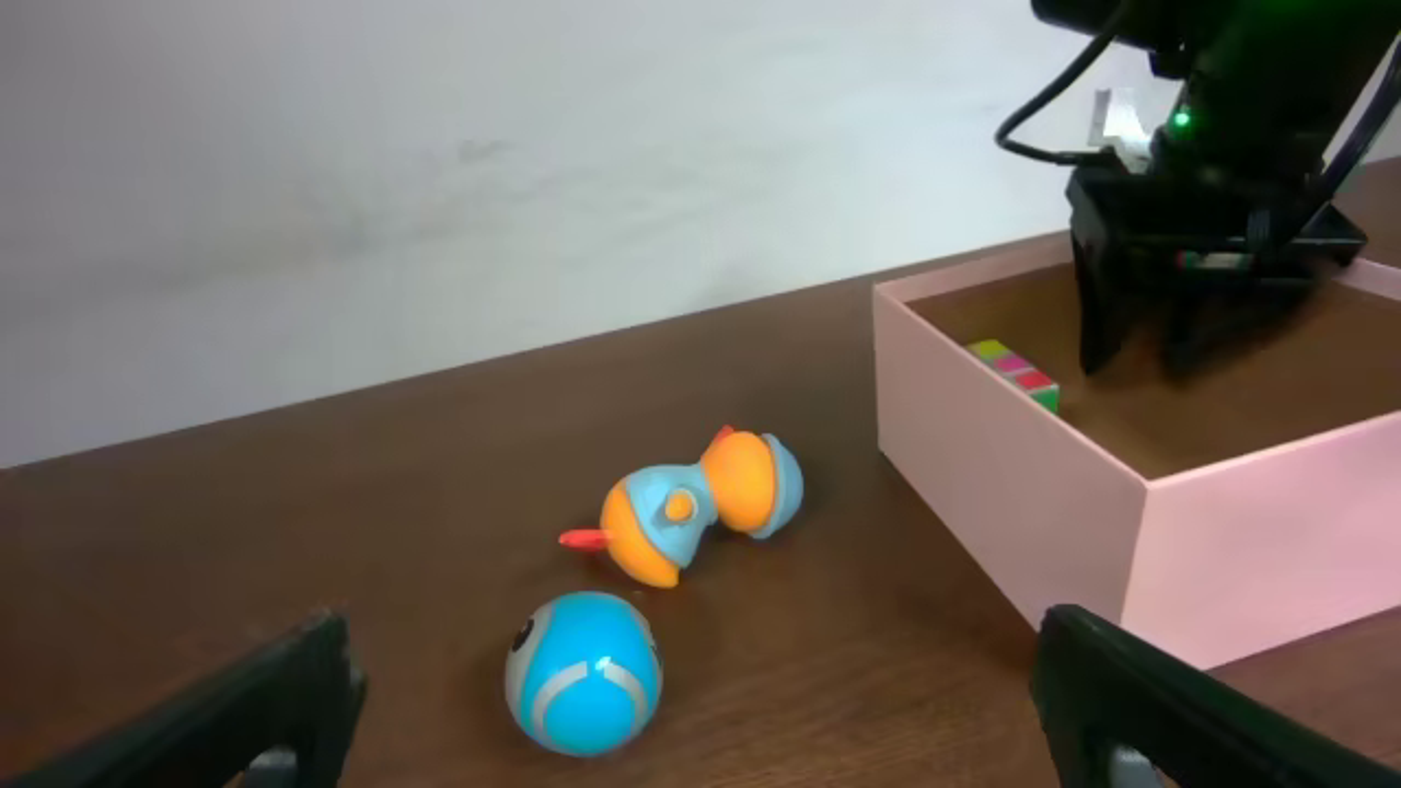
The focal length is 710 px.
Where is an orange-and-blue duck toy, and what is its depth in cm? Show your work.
Pixel: (736, 491)
Opposite edges: (609, 553), (791, 457)
Span in pixels = √((791 − 609)² + (553 − 457)²) = 206 px
Real span ≈ 10.0 cm
Depth = focal length × real span / span in pixels = 710 × 10.0 / 206 = 34.5 cm
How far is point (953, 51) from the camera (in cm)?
57.5
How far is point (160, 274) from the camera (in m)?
0.539
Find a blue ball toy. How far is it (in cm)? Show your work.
Pixel: (581, 659)
Opposite edges: (506, 674), (660, 674)
Span in pixels = 660 − 506 = 154 px
Real span ≈ 5.6 cm
Depth = focal length × real span / span in pixels = 710 × 5.6 / 154 = 25.8 cm
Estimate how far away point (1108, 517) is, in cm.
23.3
